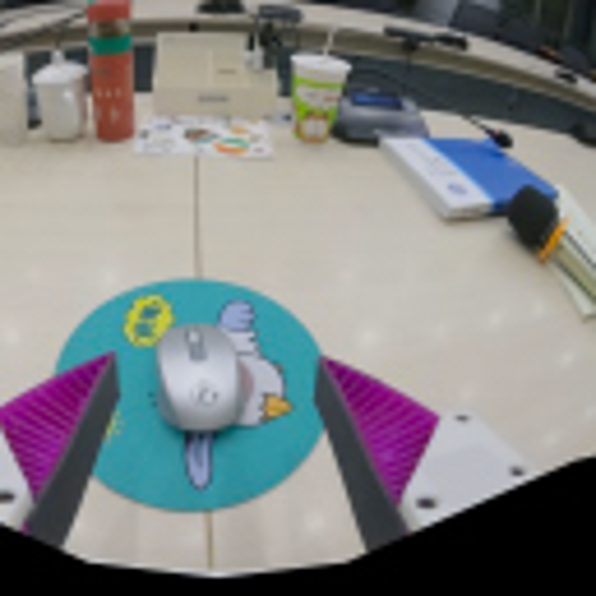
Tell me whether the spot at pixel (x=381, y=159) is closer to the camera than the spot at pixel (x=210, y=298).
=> no
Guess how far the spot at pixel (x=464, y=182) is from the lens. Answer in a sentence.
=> Seen from the camera, the spot at pixel (x=464, y=182) lies at a depth of 22.2 inches.
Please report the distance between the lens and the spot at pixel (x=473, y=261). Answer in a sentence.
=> The estimated depth of the spot at pixel (x=473, y=261) from the camera is 18.9 inches.
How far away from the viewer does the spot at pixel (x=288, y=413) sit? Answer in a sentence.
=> The photo places the spot at pixel (x=288, y=413) at a depth of 12.1 inches.
